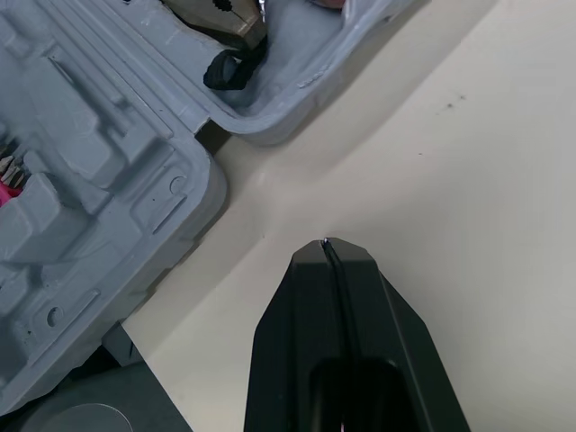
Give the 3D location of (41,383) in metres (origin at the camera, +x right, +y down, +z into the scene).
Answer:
(-0.087, 0.059, 0.124)

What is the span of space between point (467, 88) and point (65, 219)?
0.150 m

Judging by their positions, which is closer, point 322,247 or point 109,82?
point 322,247

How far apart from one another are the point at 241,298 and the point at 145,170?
0.198ft

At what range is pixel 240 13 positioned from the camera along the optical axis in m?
0.118

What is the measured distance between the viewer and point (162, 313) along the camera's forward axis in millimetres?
134

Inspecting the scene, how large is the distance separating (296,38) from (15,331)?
15.0cm

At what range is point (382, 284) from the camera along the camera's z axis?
6.9 cm

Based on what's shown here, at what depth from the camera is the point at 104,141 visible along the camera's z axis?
0.436 ft

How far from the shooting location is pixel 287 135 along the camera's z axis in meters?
0.121

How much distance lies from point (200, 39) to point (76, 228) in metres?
0.085

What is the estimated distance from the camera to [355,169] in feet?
0.402

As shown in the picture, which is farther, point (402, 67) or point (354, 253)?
point (402, 67)

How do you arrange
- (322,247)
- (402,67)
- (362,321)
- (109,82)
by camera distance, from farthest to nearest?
(109,82), (402,67), (322,247), (362,321)

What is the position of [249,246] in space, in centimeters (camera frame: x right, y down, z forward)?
(-1.4, 1.0, 12.8)

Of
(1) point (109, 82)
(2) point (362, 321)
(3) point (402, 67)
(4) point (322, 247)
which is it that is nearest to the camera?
(2) point (362, 321)

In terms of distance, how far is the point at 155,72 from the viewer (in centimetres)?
13.0

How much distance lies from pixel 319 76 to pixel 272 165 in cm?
3.3

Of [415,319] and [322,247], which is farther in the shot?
[322,247]

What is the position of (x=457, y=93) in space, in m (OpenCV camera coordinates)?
(0.057, -0.042, 0.119)

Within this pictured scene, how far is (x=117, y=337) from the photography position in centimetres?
13.8

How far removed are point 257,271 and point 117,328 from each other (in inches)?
2.46

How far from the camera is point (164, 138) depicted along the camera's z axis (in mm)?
129
